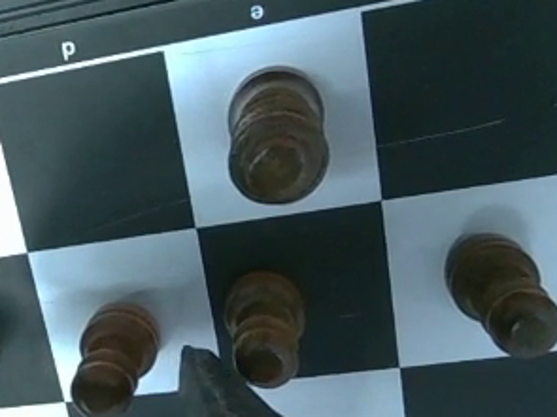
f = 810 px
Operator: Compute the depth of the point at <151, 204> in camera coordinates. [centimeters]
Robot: 16.0 cm.
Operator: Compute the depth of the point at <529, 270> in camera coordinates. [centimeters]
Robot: 15.5 cm.
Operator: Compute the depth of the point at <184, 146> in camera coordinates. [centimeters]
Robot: 15.7 cm.
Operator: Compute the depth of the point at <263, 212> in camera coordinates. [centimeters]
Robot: 16.1 cm.
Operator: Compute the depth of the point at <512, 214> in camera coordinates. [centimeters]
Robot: 16.3 cm.
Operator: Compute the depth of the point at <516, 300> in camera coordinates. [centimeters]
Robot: 14.1 cm.
